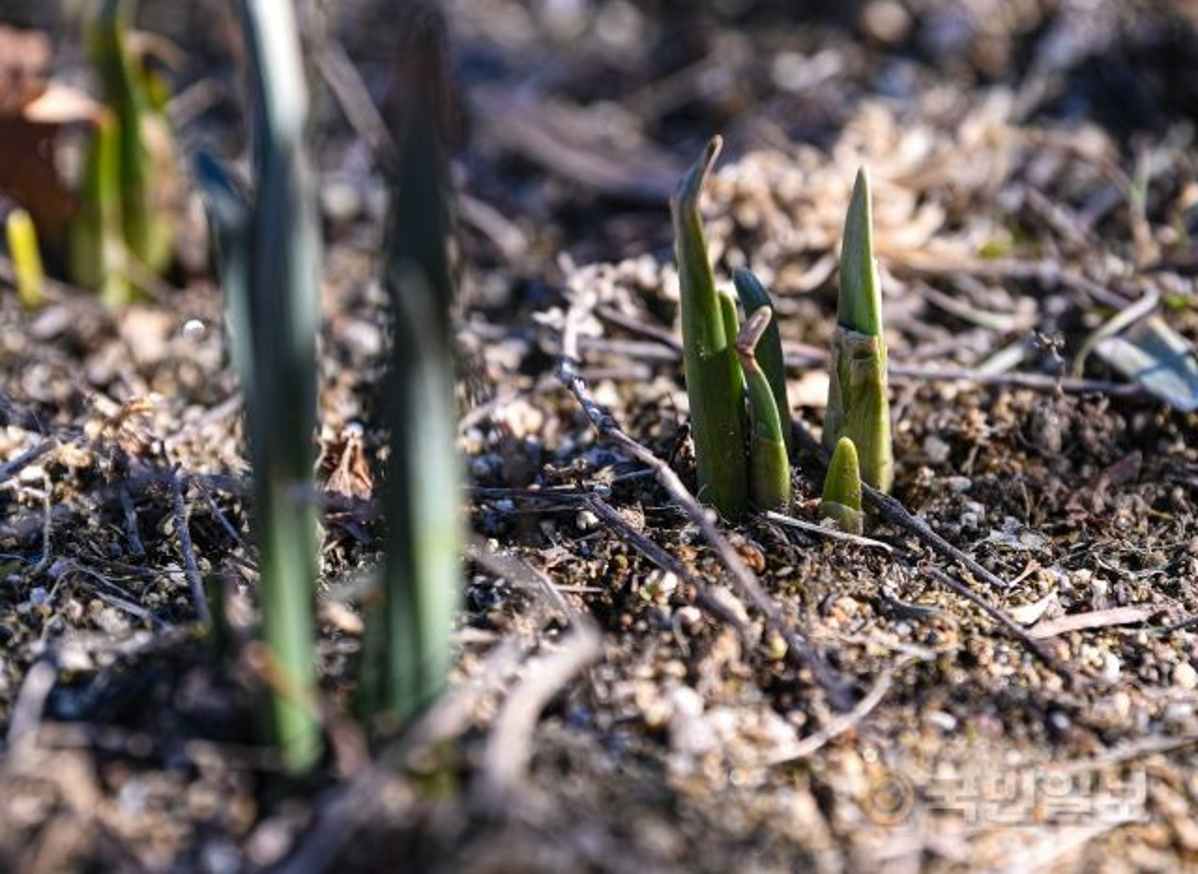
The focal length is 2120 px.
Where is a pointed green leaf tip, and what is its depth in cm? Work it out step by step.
Position in the image: (708, 354)
Opposite edges: (708, 145), (727, 515)
Size in pixels = sqrt((727 - 708)**2 + (515 - 145)**2) = 370 px
Actual size ~ 4.8 cm
Depth = focal length * actual size / size in pixels = 2120 * 4.8 / 370 = 27.5 cm
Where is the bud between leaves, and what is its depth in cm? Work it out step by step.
Position in the image: (843, 489)
Opposite edges: (843, 438), (845, 530)
Size in pixels = sqrt((845 - 843)**2 + (530 - 438)**2) = 92 px
Actual size ~ 1.2 cm
Depth = focal length * actual size / size in pixels = 2120 * 1.2 / 92 = 27.7 cm
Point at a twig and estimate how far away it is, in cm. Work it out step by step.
Position in the image: (693, 511)
Opposite edges: (562, 332), (847, 706)
Size in pixels = sqrt((847 - 562)**2 + (706 - 332)**2) = 470 px
Actual size ~ 5.9 cm
Depth = focal length * actual size / size in pixels = 2120 * 5.9 / 470 = 26.6 cm
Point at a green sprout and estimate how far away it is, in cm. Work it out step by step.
Position in the image: (416, 429)
Opposite edges: (410, 715), (427, 19)
Size in pixels = sqrt((427 - 410)**2 + (715 - 19)**2) = 696 px
Actual size ~ 7.4 cm
Depth = focal length * actual size / size in pixels = 2120 * 7.4 / 696 = 22.5 cm
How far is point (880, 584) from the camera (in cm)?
28.2
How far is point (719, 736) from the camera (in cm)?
25.6
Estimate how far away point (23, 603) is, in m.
0.276
